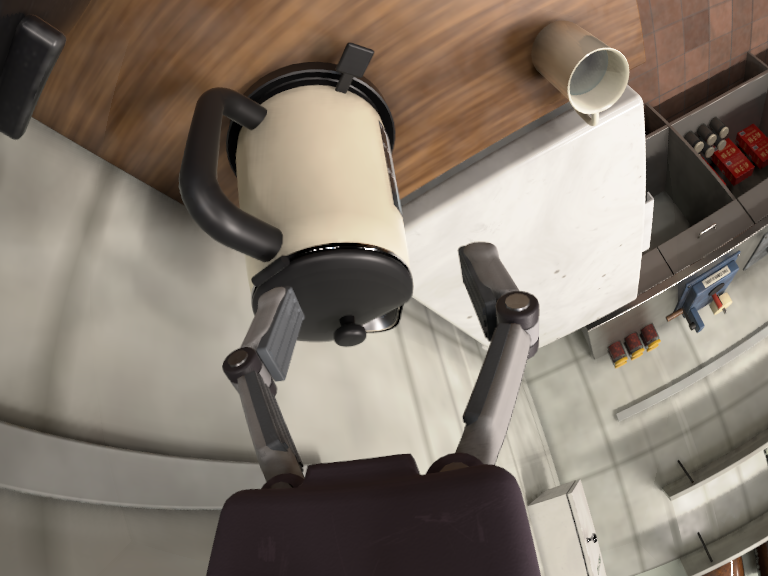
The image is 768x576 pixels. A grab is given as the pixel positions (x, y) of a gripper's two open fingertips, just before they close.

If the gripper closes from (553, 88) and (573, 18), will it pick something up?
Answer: Yes

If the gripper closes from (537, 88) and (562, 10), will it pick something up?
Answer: No

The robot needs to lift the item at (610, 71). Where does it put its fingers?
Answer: [[543, 84], [589, 25]]

